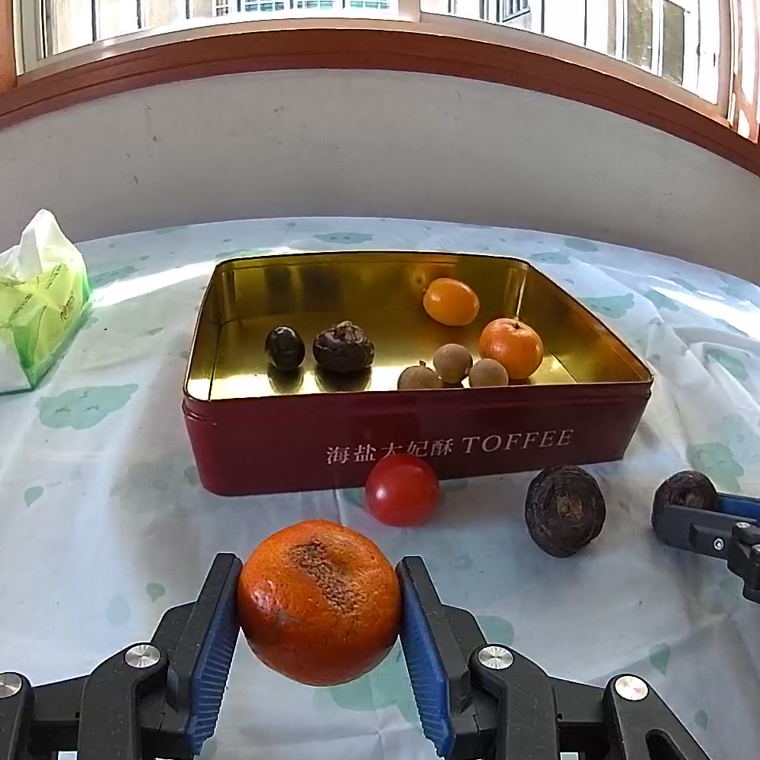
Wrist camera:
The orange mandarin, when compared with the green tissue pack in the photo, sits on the right.
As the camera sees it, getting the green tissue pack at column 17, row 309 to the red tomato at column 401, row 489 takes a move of 24.1 centimetres right, 11.2 centimetres down and 8.7 centimetres back.
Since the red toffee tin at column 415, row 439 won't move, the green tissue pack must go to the right in the image to meet it.
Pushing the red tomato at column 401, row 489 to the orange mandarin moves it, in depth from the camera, closer
